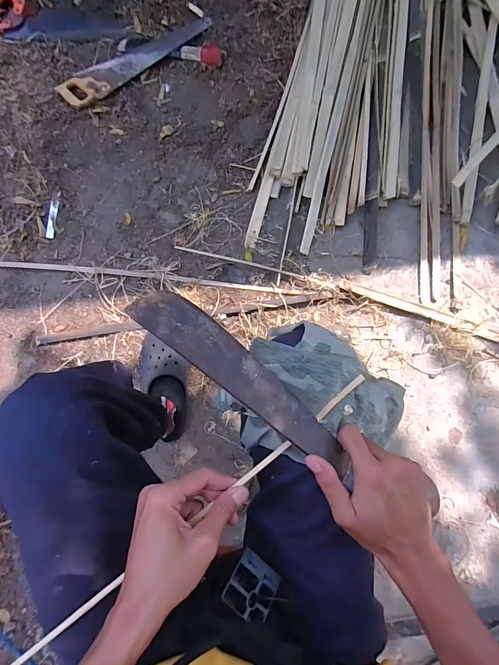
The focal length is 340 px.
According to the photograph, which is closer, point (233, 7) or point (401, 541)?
point (401, 541)

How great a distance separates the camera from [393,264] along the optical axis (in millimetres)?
952

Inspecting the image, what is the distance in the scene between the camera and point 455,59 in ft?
3.539

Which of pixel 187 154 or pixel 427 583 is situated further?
pixel 187 154

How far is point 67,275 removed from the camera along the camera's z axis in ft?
3.105

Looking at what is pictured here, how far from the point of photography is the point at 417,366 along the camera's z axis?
863 millimetres

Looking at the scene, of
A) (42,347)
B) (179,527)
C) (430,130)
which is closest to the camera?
(179,527)

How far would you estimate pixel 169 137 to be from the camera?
106.0 cm

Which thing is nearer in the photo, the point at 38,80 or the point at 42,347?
the point at 42,347

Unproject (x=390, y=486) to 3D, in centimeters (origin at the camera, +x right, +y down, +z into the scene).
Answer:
(13.2, 14.5, 32.4)

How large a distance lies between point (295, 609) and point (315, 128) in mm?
1105

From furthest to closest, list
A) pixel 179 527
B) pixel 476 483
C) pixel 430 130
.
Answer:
pixel 430 130
pixel 476 483
pixel 179 527

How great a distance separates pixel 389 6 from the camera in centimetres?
108.0

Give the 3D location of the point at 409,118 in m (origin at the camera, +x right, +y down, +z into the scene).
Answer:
(0.478, -0.641, 1.032)

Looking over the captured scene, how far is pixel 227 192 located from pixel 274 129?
0.244 meters

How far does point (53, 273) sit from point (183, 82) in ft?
2.412

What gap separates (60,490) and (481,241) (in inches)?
43.65

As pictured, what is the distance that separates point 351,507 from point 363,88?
3.806 feet

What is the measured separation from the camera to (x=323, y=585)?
38.7cm

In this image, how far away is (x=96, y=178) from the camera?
1.029m

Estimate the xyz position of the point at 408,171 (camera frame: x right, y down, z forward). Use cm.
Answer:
(45.9, -46.5, 99.8)

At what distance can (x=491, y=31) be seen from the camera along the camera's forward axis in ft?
3.656

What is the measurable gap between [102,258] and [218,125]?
55.1 centimetres
